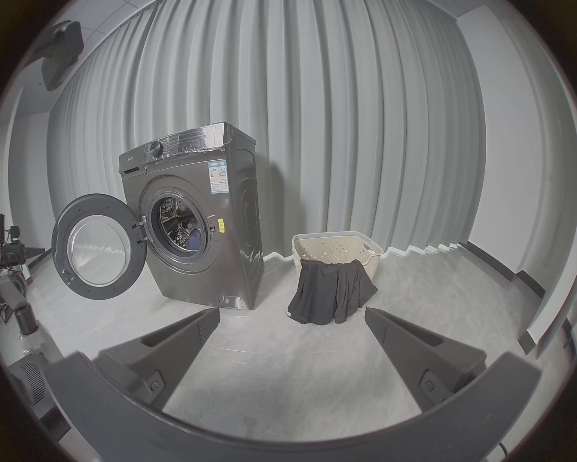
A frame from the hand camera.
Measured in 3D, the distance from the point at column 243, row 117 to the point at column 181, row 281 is 41.2 inches.
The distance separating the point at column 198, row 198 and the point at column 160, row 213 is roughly 12.3 inches.
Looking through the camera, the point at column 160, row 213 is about 24.7 inches away.
